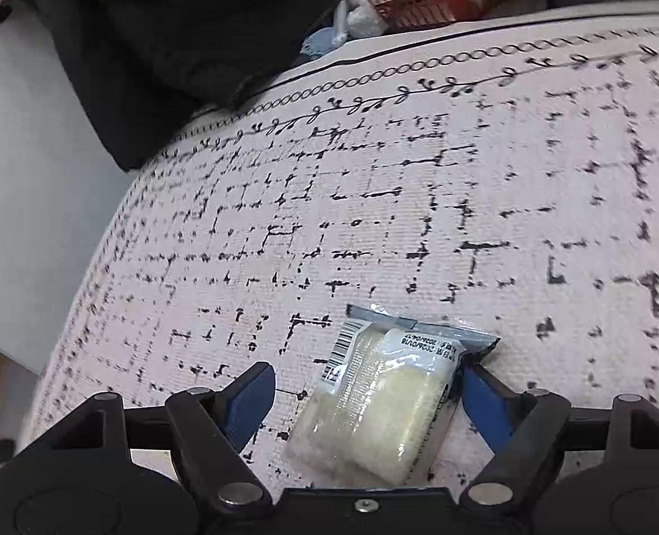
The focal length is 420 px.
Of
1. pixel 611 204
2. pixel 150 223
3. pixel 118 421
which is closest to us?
pixel 118 421

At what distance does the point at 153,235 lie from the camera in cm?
35.7

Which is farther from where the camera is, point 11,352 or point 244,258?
point 11,352

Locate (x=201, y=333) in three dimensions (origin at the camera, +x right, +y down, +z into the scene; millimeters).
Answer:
(-80, 41, 254)

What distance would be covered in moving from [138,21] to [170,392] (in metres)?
0.33

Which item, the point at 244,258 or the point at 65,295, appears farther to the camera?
the point at 65,295

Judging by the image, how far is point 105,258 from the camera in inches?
15.77

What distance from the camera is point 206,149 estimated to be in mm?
385

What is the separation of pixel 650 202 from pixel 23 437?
55.3 centimetres

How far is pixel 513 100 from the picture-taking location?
20.6 cm

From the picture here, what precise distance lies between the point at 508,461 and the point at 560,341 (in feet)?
0.28

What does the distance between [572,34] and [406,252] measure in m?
0.18

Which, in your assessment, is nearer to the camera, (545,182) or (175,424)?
(175,424)

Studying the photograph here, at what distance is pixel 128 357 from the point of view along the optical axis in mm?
289

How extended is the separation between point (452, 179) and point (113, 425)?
0.18 meters

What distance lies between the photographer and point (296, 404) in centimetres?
18.9

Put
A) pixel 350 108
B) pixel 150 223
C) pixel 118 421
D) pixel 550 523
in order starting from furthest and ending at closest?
1. pixel 150 223
2. pixel 350 108
3. pixel 118 421
4. pixel 550 523

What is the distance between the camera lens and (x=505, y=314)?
15.2cm

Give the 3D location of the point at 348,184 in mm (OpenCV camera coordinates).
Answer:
(11, -48, 246)

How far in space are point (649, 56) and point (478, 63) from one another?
111 mm

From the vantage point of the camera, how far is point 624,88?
0.16 metres

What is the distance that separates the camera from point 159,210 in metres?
0.37

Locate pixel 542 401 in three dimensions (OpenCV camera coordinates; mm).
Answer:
(48, 31, 85)
